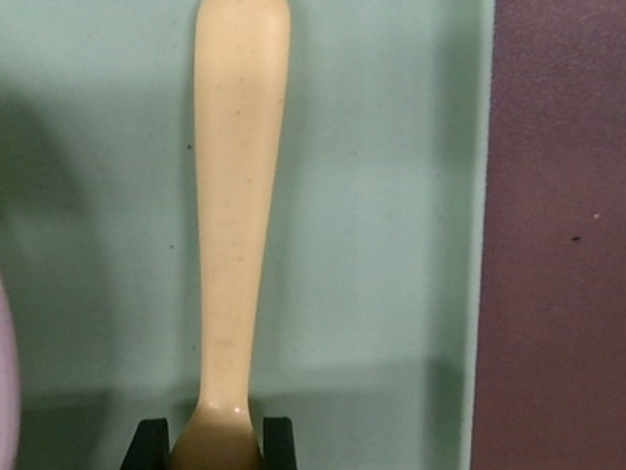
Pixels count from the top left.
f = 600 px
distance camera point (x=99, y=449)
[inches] About 6.3 in.
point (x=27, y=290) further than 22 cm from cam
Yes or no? no
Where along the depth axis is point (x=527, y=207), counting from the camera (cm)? Roughly 15.9 cm from the viewpoint.
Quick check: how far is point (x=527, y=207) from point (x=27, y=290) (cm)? roughly 13.0 cm
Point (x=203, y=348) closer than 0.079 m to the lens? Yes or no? no
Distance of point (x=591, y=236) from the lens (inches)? Depth: 6.4 in.
